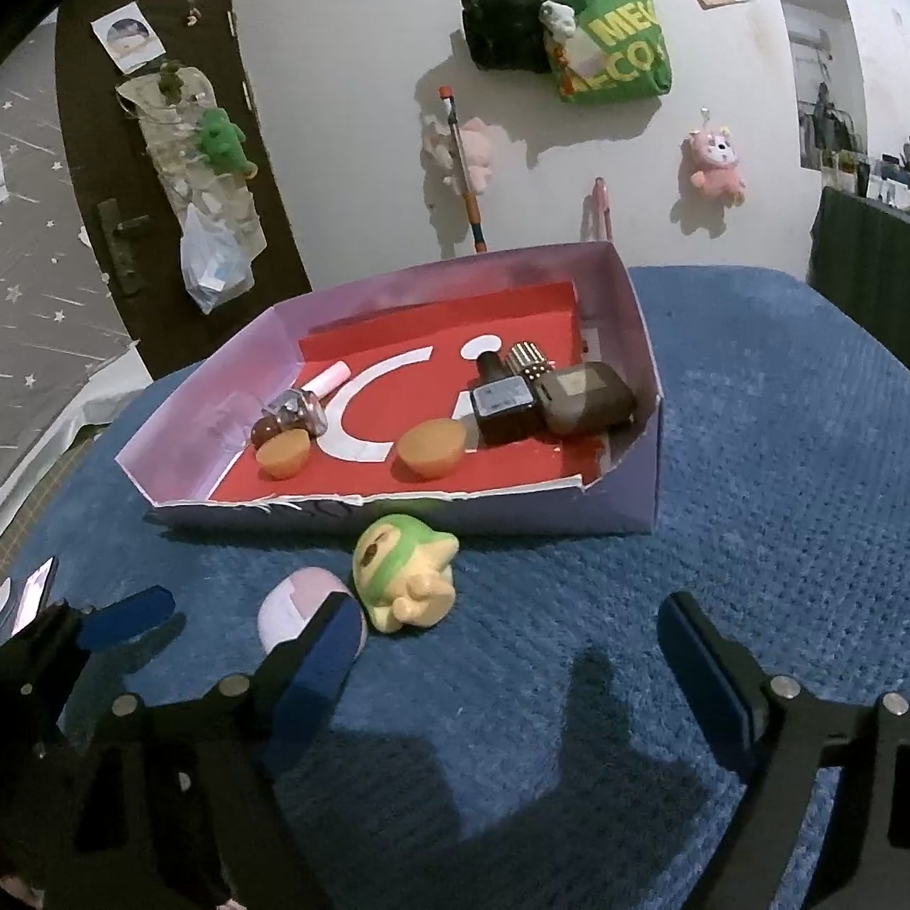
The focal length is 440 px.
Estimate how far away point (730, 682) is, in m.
0.071
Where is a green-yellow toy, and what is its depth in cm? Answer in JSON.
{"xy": [400, 562], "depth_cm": 15.2}
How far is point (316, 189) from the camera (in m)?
1.132
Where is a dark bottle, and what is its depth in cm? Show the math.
Position in the image: (506, 412)
Endpoints: (471, 406), (528, 387)
Span in pixels = √((528 - 471)² + (406 - 387)²) = 60 px
True span ≈ 3.3 cm
Distance = focal length × true span / span in pixels = 440 × 3.3 / 60 = 24.2 cm
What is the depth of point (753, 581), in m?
0.150
